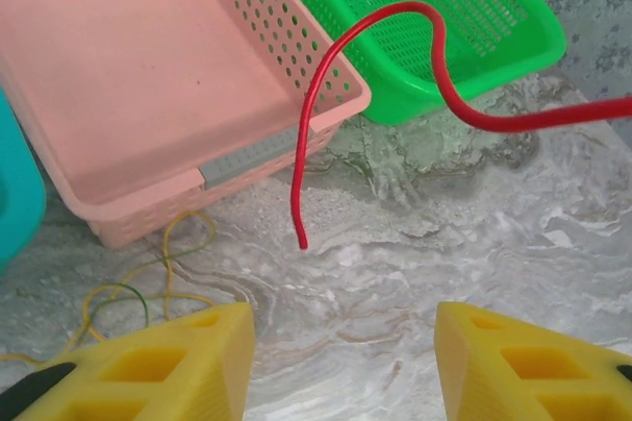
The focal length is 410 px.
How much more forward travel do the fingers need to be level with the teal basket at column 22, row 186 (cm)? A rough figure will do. ~8 centimeters
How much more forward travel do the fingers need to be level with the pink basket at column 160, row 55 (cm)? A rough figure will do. ~29 centimeters
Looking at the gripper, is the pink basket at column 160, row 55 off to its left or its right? left
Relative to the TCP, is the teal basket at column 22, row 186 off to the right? no
